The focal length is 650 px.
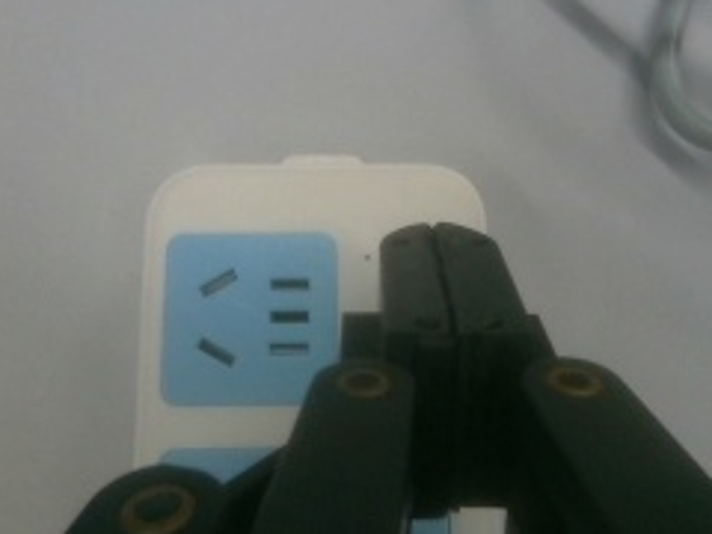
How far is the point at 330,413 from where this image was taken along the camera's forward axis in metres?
0.068

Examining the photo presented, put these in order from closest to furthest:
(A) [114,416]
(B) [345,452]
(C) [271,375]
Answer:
(B) [345,452]
(C) [271,375]
(A) [114,416]

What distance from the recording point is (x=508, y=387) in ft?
0.256

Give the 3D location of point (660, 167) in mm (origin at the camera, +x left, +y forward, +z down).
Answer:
(-81, 168, -27)

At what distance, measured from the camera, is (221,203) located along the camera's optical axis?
134 mm

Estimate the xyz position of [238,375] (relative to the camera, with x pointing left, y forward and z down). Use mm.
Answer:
(23, 129, 21)

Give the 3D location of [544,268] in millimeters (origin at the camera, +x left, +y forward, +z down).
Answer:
(-48, 164, 0)

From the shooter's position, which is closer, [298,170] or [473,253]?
[473,253]

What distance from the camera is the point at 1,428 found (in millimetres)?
155

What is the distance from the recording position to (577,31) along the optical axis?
17.2 centimetres

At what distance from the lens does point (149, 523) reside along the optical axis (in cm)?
5.6

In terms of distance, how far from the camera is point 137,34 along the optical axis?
16.9 centimetres

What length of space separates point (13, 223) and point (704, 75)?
0.610ft

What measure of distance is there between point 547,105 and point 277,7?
7.7 cm

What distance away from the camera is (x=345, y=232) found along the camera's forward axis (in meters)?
0.134

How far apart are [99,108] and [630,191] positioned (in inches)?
5.52

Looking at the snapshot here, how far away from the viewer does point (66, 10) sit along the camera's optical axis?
0.555 feet

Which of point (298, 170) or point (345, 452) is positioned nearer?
point (345, 452)

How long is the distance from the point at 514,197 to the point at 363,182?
0.050 metres

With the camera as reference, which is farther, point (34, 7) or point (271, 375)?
point (34, 7)

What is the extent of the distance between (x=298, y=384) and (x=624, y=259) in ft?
0.301

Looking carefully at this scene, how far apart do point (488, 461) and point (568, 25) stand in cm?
13.6

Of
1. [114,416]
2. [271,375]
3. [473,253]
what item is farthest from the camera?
[114,416]
